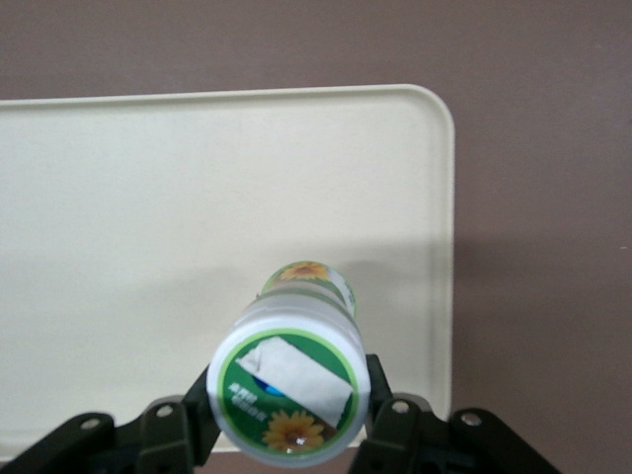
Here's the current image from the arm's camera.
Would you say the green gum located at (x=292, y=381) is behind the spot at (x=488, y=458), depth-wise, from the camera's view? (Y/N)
Y
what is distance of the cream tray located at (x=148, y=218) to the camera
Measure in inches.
approx. 11.0 inches
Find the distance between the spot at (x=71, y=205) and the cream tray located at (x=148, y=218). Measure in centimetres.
approx. 5.7 centimetres
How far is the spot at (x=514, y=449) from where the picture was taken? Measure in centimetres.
approx. 8.7 centimetres
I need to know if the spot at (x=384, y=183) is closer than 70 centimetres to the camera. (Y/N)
Y
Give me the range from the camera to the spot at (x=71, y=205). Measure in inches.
approx. 10.9 inches
